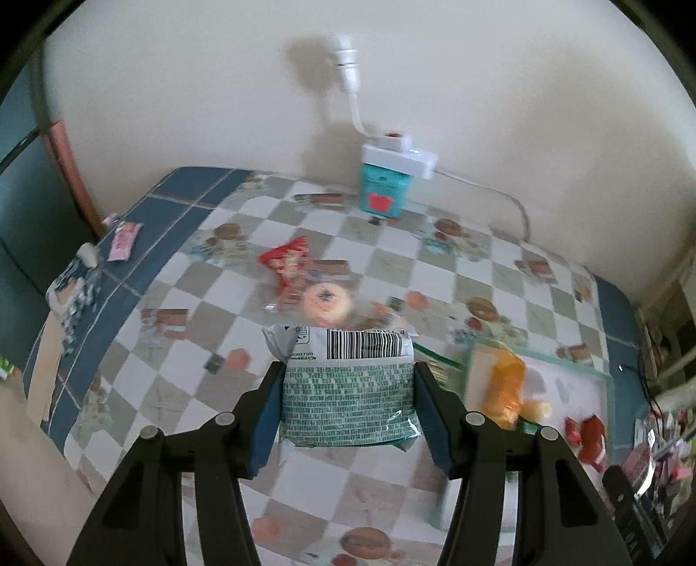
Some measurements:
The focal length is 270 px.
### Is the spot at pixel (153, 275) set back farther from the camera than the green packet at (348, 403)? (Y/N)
Y

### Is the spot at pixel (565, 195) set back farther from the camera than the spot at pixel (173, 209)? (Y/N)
N

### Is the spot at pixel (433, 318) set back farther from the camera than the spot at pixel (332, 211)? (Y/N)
N

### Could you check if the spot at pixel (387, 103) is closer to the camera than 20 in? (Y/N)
Y

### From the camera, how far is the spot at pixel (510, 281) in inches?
About 15.4 in

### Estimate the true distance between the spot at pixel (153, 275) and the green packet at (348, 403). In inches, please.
About 16.7 in

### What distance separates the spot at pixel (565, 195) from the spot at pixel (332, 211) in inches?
About 17.7 in

